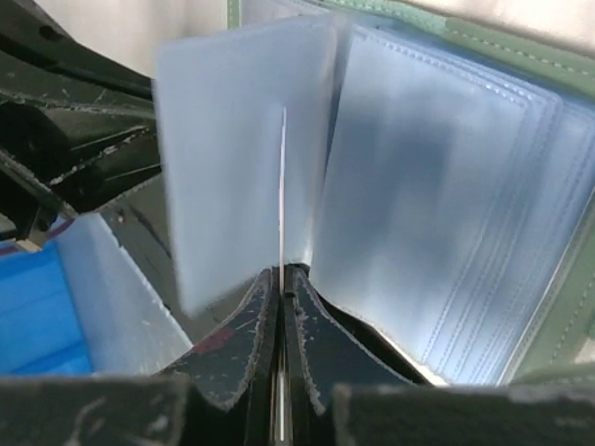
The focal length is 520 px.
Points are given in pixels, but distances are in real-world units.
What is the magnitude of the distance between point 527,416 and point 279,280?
0.103 meters

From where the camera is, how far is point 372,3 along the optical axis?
5.65 inches

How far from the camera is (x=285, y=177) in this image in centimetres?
15.8

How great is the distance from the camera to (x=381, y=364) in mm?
84

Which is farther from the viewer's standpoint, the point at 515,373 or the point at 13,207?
the point at 13,207

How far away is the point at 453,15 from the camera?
0.127 meters

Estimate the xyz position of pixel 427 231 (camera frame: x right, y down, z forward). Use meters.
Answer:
(0.036, 0.002, 0.145)

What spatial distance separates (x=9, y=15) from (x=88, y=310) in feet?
1.562

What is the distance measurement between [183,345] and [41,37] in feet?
0.769

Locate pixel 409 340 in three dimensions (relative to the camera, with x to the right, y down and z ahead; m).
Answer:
(0.036, 0.038, 0.166)

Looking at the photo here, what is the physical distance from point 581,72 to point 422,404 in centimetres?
9.7

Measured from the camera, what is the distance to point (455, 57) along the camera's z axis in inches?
4.79

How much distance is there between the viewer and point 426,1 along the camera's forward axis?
13.2 cm

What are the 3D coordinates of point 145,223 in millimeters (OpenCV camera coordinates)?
(-103, 0, 350)

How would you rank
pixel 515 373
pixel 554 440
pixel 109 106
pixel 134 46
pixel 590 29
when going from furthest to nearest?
pixel 134 46 → pixel 109 106 → pixel 515 373 → pixel 590 29 → pixel 554 440

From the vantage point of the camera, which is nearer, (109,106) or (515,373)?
(515,373)

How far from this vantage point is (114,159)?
217 mm

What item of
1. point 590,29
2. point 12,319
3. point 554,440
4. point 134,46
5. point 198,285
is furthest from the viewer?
point 12,319

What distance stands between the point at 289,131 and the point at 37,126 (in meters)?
0.114

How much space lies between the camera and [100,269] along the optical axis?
19.63 inches

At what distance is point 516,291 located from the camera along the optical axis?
12.8 cm

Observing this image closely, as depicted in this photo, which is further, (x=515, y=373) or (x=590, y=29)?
(x=515, y=373)

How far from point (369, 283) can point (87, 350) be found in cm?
61.8
